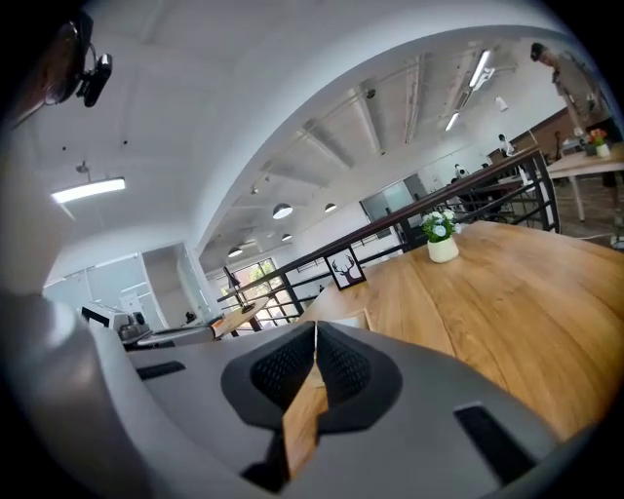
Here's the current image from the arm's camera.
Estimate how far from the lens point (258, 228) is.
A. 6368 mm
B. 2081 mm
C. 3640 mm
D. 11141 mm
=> A. 6368 mm
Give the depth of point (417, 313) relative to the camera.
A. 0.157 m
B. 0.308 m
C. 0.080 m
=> B. 0.308 m
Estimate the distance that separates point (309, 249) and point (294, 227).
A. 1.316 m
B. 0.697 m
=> A. 1.316 m
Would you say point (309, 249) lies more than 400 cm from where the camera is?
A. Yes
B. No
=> A. Yes
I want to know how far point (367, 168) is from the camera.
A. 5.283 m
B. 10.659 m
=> A. 5.283 m
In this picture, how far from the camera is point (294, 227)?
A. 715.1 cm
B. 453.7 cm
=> A. 715.1 cm
